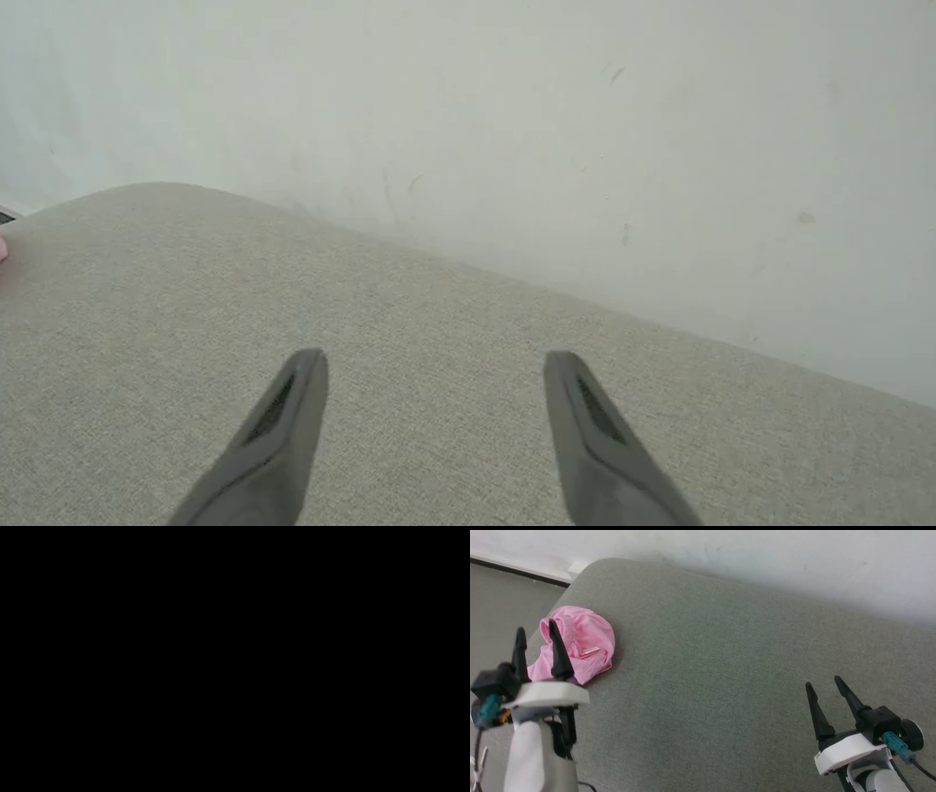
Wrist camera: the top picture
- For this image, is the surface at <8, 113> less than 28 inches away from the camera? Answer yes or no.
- no
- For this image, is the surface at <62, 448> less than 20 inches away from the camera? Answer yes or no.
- yes
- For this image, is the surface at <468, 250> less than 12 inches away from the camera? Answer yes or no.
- no
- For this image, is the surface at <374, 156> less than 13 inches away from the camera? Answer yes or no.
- no
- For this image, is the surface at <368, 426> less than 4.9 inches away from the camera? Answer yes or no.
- no
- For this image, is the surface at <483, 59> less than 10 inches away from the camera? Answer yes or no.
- no
